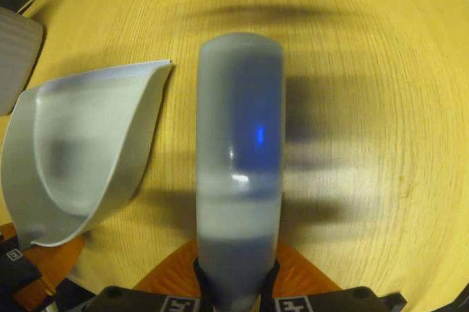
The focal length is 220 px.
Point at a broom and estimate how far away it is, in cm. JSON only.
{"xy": [239, 161], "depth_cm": 8.4}
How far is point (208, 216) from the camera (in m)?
0.09
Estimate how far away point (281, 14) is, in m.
0.12
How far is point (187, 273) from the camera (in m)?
0.09
